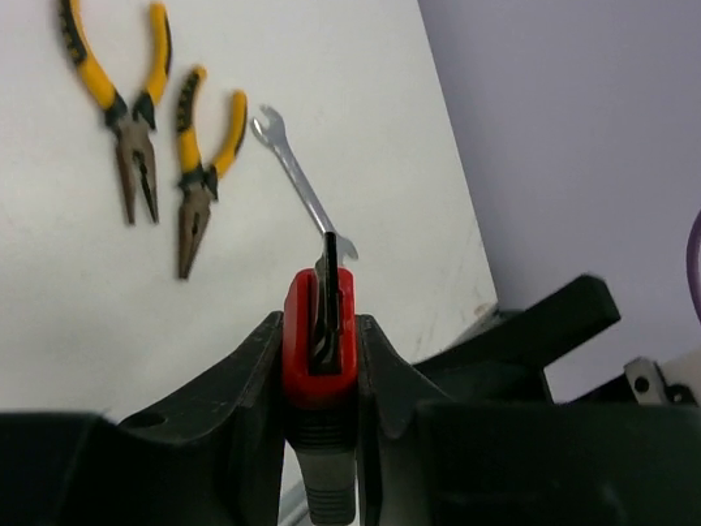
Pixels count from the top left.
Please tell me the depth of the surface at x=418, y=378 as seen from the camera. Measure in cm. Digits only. 9.4
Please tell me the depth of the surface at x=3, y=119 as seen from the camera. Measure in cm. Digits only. 29.5
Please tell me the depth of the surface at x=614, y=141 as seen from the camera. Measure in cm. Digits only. 61.0
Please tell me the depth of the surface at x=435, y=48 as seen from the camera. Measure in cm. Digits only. 70.9
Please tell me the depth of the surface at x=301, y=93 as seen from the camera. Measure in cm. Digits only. 47.8
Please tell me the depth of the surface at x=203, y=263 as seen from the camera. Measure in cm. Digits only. 38.2
